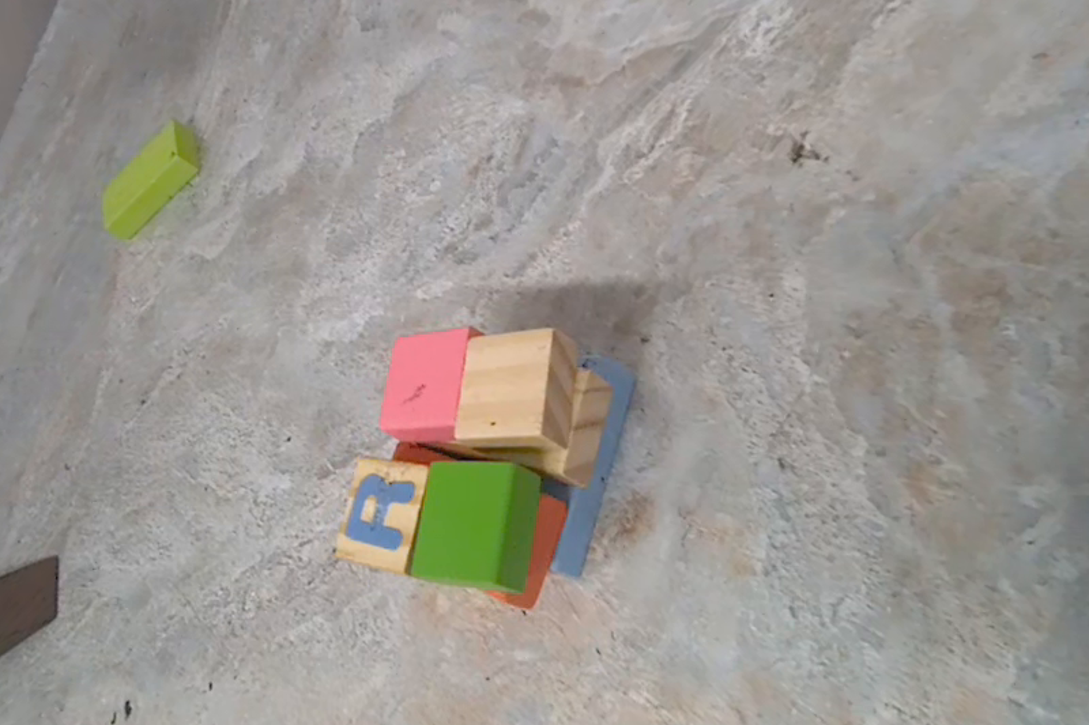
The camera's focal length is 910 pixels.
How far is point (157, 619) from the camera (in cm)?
38.0
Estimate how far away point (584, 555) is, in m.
0.275
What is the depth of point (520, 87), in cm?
36.2
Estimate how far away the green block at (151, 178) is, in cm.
49.9
